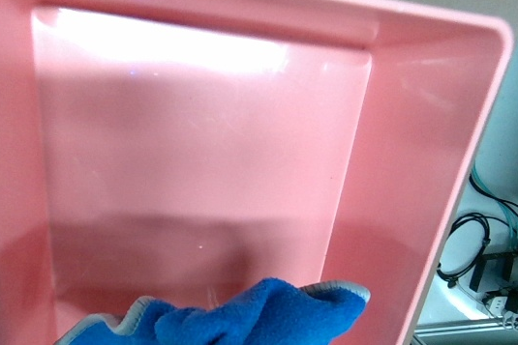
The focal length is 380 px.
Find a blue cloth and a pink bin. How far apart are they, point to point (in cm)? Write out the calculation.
Blue cloth: at (269, 335), depth ≈ 14.5 cm
Pink bin: at (181, 148), depth ≈ 26.1 cm
Gap across the image ≈ 10.9 cm
Depth gap = 26.1 − 14.5 = 11.6 cm
Straight-line distance = √(gap across the image² + depth gap²) = √(10.9² + 11.6²) = 15.9 cm
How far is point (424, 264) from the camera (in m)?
0.22
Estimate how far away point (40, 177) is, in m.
0.24
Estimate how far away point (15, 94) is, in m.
0.20
